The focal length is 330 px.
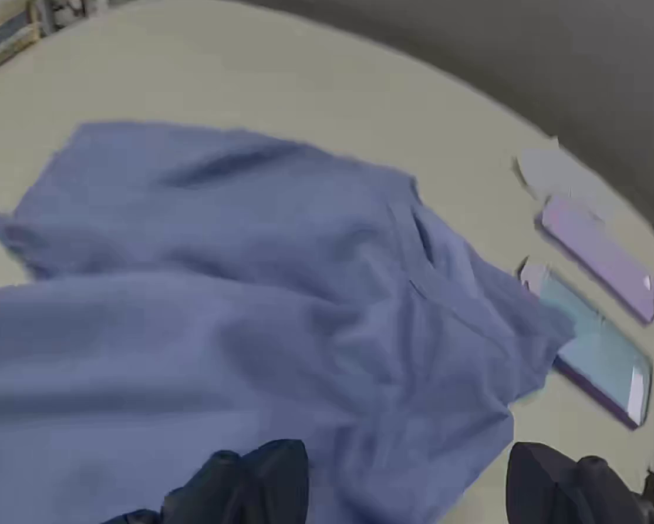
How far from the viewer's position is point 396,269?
0.708 ft

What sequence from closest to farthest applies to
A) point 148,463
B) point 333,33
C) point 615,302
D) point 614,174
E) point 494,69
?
point 148,463 < point 615,302 < point 614,174 < point 494,69 < point 333,33

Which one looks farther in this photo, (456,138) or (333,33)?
(333,33)

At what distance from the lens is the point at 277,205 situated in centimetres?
23.9

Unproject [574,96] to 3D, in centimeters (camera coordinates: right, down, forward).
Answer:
(31.9, -24.5, 33.7)

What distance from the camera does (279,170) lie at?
10.47 inches

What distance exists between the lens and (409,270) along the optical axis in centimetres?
22.0

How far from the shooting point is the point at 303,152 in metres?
0.284

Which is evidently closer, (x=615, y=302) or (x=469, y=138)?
(x=615, y=302)

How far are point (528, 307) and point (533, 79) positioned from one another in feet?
1.206

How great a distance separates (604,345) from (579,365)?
47 mm

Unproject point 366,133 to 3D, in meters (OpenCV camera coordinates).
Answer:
(0.035, -0.130, 0.323)

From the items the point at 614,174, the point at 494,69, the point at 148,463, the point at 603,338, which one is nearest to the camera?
the point at 148,463

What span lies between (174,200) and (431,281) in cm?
19.6

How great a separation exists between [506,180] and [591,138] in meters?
0.200

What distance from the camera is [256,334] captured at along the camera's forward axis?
0.592 feet

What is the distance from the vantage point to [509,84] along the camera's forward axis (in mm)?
403

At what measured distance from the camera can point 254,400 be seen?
16.5cm

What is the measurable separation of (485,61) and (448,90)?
77mm

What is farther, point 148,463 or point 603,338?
point 603,338

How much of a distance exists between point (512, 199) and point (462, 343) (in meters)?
0.194

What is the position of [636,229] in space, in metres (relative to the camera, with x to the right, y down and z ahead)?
(0.427, -0.062, 0.329)

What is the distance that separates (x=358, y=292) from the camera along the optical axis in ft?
0.677
